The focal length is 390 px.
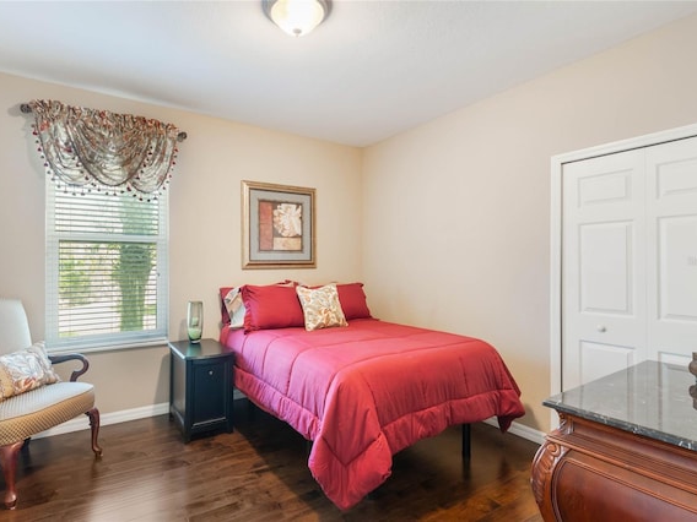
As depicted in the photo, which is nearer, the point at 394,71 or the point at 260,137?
the point at 394,71

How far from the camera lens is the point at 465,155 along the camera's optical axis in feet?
10.9

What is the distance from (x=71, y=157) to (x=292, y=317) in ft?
6.66

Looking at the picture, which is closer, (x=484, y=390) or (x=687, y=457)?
(x=687, y=457)

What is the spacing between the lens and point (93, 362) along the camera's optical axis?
2.96 m

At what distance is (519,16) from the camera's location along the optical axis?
212 centimetres

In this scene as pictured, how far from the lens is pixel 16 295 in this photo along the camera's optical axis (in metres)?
2.69

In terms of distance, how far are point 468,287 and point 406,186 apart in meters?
1.22

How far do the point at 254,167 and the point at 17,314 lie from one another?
219 cm

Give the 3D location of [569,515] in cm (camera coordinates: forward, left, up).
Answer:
(122, -68, -79)

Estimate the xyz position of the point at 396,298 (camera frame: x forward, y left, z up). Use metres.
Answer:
(4.02, -0.50, -0.39)

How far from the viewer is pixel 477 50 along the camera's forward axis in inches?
96.5

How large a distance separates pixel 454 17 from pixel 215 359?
105 inches

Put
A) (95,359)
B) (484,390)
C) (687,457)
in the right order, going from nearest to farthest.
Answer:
(687,457)
(484,390)
(95,359)

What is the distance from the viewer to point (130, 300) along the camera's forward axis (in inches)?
124

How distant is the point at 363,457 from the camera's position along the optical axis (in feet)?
6.07

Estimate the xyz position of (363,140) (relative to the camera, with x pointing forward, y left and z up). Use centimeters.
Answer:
(423, -16, 131)

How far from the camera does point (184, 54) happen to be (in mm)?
2439

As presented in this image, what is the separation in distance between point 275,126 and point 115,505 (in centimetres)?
319

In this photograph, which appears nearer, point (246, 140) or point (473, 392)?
point (473, 392)

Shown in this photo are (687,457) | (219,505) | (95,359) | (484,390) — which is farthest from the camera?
(95,359)

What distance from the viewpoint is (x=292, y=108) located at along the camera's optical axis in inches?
131

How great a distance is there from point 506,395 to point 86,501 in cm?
248
